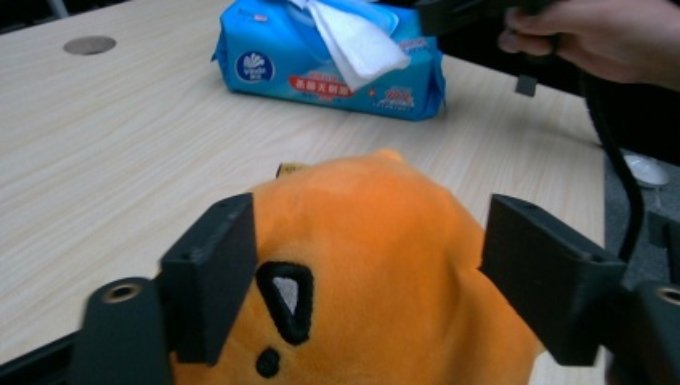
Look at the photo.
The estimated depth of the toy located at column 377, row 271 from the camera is 12 centimeters.
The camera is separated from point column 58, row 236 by 21 centimeters.
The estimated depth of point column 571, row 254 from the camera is 7 centimeters.
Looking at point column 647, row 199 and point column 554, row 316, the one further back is point column 647, row 199.
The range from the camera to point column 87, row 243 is 21 centimeters.
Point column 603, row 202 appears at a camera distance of 27 centimeters.
